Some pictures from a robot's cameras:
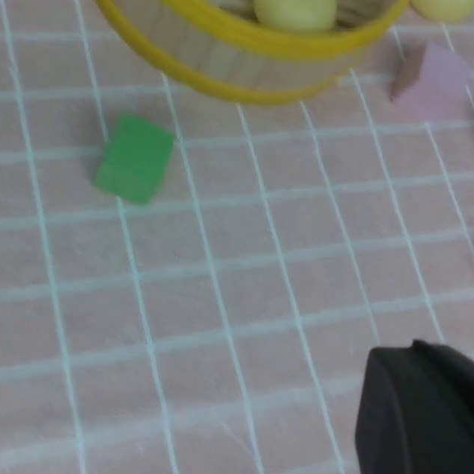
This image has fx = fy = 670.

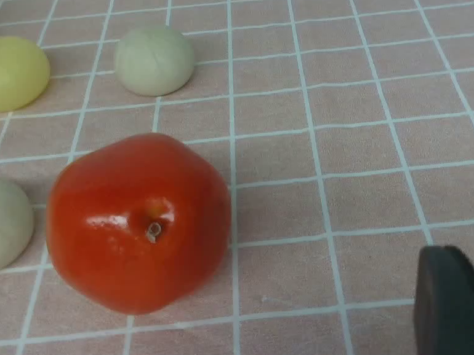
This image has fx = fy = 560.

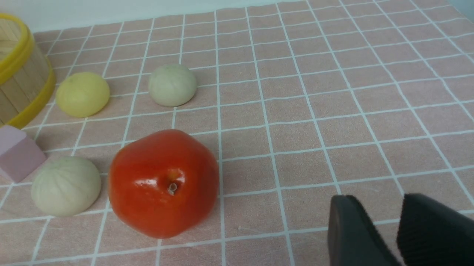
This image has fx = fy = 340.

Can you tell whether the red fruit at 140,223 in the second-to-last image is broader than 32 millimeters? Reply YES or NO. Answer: YES.
